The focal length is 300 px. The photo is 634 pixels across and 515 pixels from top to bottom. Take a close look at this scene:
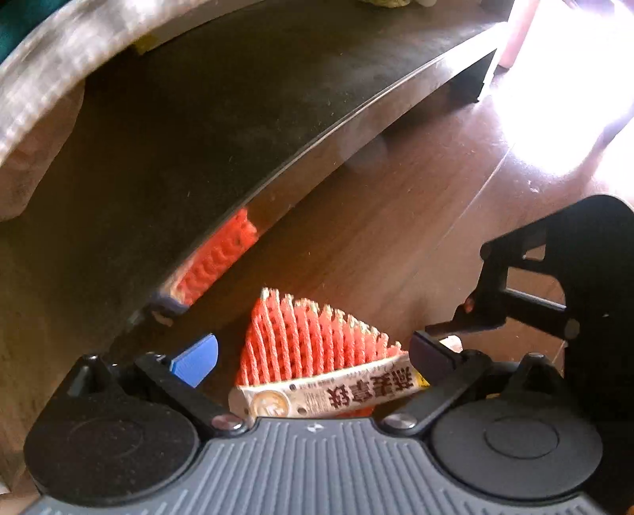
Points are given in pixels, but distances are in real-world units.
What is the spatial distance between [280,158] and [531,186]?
0.232m

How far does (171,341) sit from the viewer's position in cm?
18.7

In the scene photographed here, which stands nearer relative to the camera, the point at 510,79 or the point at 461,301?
the point at 461,301

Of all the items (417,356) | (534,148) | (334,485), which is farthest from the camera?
(534,148)

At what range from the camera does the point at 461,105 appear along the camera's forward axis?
0.234 meters

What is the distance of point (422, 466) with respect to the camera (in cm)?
4.4

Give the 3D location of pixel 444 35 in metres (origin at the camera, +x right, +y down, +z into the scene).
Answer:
(0.094, -0.164, 0.151)

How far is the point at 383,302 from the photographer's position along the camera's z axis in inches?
7.54

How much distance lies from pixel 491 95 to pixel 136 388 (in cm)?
37.5

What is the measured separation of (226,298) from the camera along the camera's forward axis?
193mm

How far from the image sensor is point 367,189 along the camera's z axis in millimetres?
209

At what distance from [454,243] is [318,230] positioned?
100 millimetres

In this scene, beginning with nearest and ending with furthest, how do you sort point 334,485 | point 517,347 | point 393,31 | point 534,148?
point 334,485 → point 393,31 → point 517,347 → point 534,148

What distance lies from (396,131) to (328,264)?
0.417 ft

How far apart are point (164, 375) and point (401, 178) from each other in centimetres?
19.8

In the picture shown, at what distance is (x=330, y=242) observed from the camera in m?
0.201

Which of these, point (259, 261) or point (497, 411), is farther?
point (259, 261)

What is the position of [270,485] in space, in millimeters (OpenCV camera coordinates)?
(-8, 38, 40)

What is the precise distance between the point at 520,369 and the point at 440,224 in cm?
14.6

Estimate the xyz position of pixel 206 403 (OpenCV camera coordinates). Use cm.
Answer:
(-2.8, 3.6, 6.7)

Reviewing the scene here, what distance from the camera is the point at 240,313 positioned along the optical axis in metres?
0.191

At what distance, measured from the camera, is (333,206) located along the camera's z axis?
20.6 cm

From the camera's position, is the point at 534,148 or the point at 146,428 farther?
the point at 534,148
